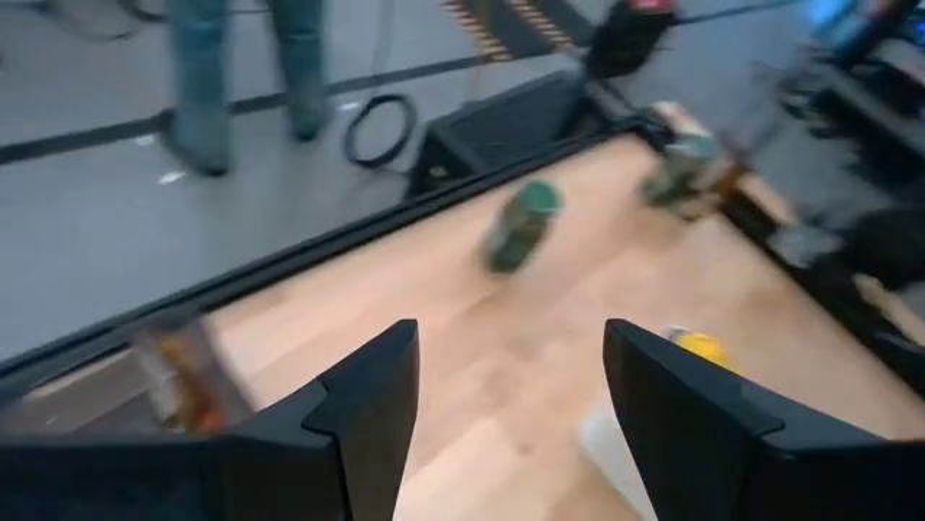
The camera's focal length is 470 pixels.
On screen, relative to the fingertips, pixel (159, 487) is lower.
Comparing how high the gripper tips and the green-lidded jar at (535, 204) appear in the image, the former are lower.
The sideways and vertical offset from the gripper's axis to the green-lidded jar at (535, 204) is 0.053 metres right and 0.041 metres down.
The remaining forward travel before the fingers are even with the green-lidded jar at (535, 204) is 0.336 metres.
